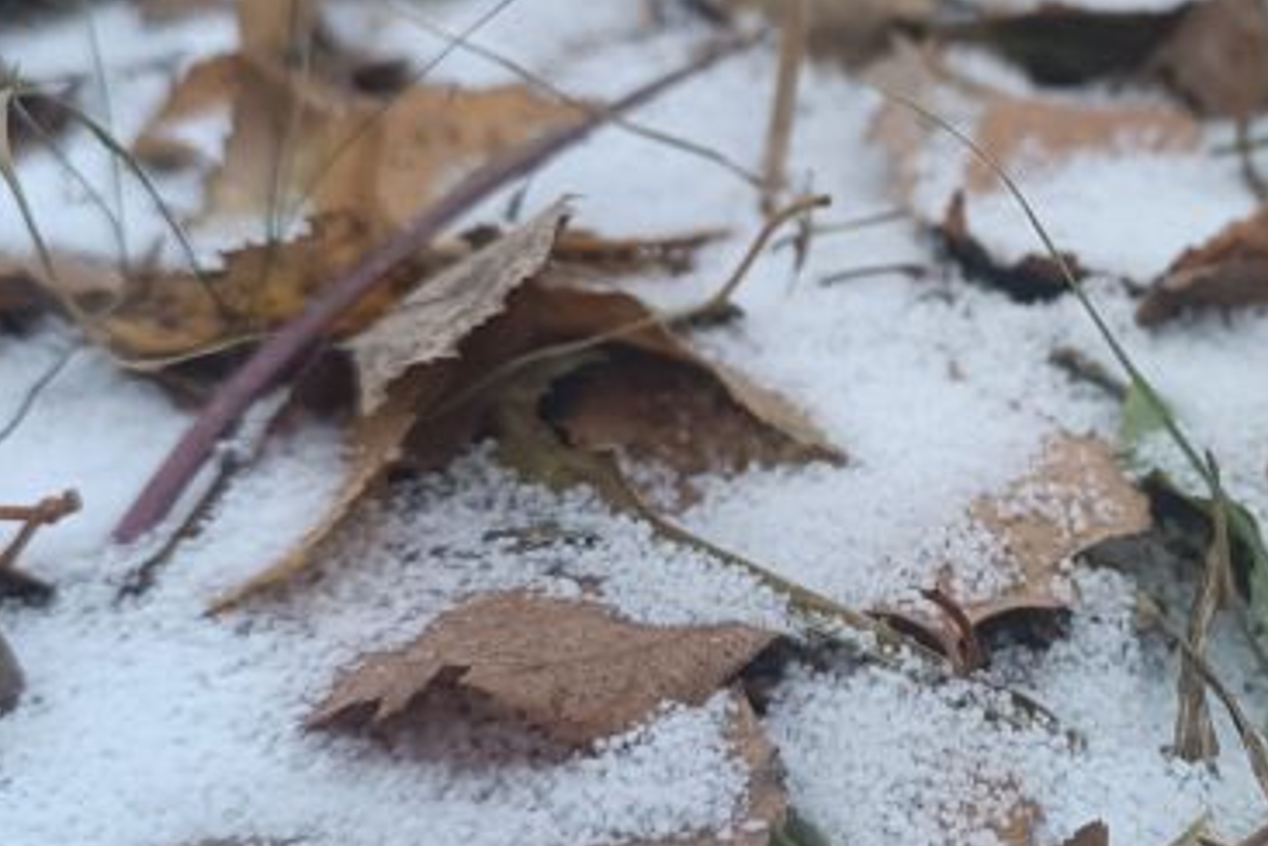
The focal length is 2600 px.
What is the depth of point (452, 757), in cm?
22.1
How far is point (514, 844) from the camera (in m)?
0.213
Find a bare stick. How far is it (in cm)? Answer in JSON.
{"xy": [365, 286], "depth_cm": 26.0}
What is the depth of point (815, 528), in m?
0.249
